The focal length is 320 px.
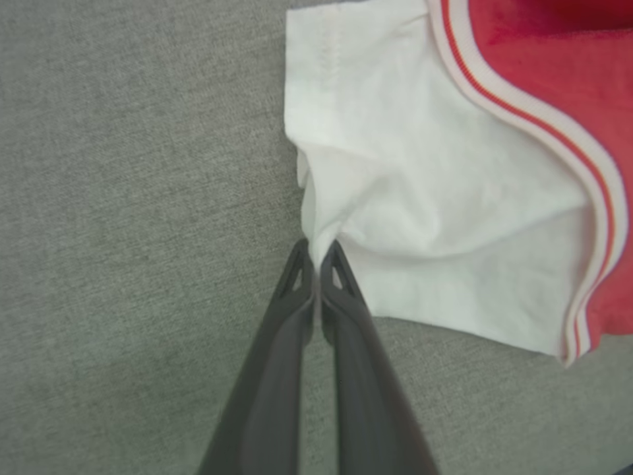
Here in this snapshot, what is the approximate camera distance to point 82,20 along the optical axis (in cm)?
10.9

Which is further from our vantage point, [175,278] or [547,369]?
[547,369]

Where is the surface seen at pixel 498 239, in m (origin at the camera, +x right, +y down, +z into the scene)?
(0.068, 0.001, 0.122)

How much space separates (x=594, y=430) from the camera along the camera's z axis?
0.461 feet

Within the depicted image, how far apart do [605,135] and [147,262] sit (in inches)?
7.01

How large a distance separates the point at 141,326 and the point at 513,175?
14.8cm

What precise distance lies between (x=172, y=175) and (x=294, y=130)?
47mm

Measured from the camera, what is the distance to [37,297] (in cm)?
11.0

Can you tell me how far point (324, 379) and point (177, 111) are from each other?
113 millimetres

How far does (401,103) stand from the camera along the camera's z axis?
0.119 meters

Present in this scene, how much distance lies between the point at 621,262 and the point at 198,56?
0.181 m

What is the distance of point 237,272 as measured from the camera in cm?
11.6

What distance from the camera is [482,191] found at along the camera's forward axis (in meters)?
0.122

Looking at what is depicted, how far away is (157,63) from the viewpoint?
111mm

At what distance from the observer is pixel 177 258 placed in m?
0.113

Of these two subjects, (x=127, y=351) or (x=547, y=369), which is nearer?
(x=127, y=351)

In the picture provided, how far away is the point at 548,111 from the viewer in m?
0.119

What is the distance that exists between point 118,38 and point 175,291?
94mm

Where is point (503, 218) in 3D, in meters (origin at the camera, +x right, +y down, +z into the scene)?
(0.070, -0.007, 0.121)

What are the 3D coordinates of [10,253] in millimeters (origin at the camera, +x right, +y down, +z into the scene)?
(-110, 6, 109)
